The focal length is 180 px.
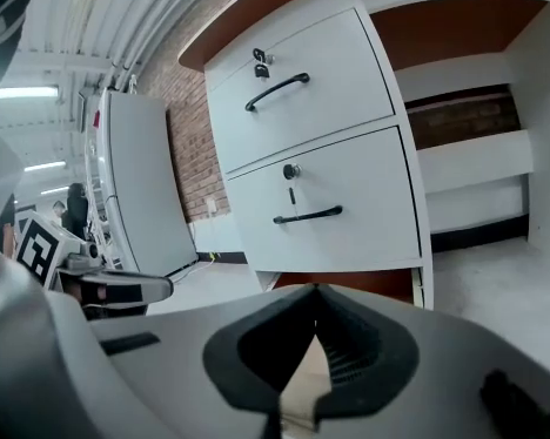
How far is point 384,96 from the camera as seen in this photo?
5.90 inches

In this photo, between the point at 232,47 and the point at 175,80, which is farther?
the point at 175,80

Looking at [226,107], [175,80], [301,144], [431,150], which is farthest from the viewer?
[175,80]

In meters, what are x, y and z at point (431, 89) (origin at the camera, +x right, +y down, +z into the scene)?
(0.490, -0.420, 0.333)

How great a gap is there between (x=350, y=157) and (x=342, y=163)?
13mm

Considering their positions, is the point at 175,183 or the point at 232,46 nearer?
the point at 232,46

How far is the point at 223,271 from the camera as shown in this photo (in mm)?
1211

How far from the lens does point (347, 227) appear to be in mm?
229

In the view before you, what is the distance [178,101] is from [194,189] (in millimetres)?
816

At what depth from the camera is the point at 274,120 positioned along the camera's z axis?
24.5 centimetres

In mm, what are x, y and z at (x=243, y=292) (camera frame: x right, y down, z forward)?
(-163, 366, 884)

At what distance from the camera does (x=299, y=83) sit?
0.675 ft

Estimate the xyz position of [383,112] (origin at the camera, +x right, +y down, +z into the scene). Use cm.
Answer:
(12.3, -12.6, 15.7)

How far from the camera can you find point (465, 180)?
1.135 feet

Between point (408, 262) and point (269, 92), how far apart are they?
30.8 centimetres

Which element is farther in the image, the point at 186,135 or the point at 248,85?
the point at 186,135

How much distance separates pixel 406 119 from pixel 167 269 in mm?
1706

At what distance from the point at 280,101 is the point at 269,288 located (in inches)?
13.80

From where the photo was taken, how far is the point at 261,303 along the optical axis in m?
0.09

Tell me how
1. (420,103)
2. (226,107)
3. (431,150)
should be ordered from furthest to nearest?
1. (420,103)
2. (431,150)
3. (226,107)

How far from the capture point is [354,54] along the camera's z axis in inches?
5.94

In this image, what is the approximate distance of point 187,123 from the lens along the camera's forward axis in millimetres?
1319

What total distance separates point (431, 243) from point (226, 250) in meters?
1.28
